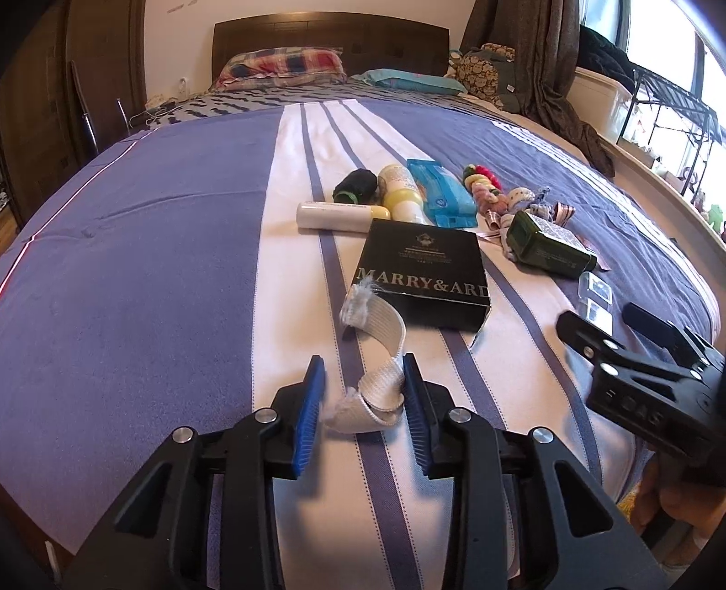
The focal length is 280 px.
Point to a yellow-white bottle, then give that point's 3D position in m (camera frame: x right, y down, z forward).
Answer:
[400, 190], at (0.028, -0.079, 0.203)

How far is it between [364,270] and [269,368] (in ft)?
0.22

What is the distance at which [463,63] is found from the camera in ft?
3.99

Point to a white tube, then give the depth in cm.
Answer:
(341, 215), 19.1 cm

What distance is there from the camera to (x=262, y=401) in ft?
0.36

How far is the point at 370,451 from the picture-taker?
99 millimetres

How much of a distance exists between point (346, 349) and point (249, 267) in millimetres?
85

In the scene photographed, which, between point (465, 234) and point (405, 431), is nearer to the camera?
point (405, 431)

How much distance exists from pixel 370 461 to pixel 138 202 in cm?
33.5

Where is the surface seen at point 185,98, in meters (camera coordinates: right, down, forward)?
(-1.140, -1.258, 1.196)

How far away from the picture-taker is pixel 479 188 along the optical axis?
0.762 feet

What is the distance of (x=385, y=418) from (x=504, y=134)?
80.1 cm

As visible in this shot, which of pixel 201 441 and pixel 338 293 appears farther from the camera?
pixel 338 293

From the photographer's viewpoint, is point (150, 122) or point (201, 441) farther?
point (150, 122)

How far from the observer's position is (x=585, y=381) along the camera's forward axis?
11.6cm

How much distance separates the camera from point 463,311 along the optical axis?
13.2 cm

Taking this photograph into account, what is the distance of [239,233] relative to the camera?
0.630ft

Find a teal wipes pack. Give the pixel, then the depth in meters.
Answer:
[441, 195], 0.217 meters

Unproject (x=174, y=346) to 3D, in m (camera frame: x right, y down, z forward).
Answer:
(-0.100, 0.027, 0.123)

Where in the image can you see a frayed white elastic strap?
(384, 385)

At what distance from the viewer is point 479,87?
1200 millimetres
